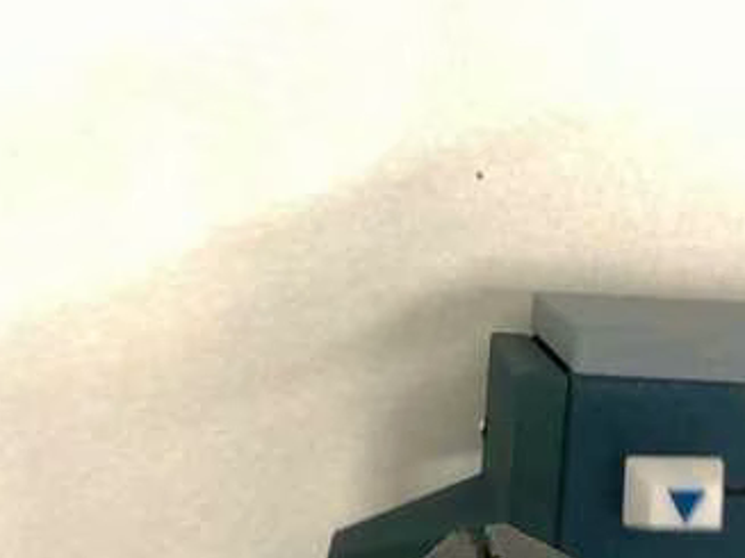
Q: What would you say the width of the top slider @ 670,497 is? Answer in inches.
A: 0.8
Q: What's the depth to the top slider @ 670,497? Answer in inches.
A: 7.8
